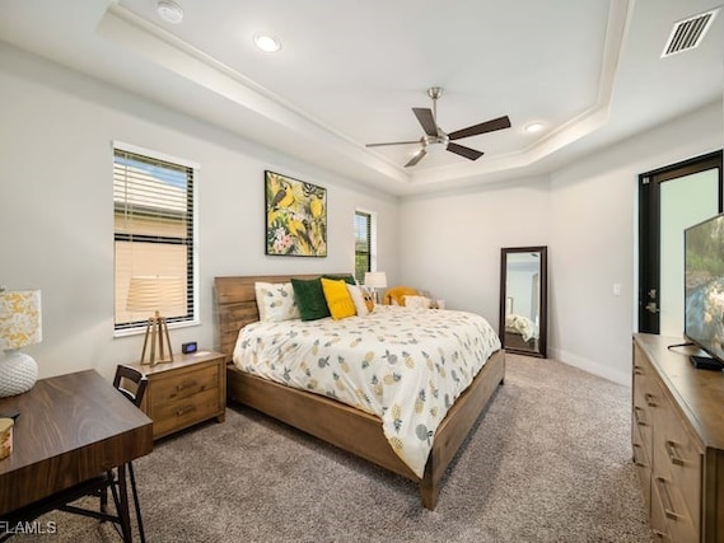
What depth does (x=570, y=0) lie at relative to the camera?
1827mm

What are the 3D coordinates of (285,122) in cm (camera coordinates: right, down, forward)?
(-76, -149, 316)

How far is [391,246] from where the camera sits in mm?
5773

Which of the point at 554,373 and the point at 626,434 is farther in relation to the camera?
the point at 554,373

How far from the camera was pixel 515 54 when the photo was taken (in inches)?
91.5

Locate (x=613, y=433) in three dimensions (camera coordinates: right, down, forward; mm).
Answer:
(1970, 1260, 2331)

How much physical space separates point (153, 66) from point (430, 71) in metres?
2.09

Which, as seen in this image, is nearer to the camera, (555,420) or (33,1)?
(33,1)

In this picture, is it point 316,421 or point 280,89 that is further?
point 280,89

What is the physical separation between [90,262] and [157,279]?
541 millimetres

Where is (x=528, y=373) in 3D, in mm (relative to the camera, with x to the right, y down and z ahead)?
(2056, 1249, 3717)

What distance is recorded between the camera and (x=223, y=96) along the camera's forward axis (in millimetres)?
2654

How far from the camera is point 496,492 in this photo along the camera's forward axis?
1.77 metres

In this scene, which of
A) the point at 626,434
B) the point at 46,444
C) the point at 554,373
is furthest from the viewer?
the point at 554,373

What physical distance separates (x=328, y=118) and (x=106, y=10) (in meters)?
1.90

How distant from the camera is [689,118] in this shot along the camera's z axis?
272cm

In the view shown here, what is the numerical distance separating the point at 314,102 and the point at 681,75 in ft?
9.77

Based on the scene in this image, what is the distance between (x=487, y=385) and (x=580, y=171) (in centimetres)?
311

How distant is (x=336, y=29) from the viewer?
7.01ft

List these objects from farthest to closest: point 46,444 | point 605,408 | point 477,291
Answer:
point 477,291
point 605,408
point 46,444

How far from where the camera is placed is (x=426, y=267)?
18.6 feet

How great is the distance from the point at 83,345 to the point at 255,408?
1353 mm

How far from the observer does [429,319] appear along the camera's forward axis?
300 cm
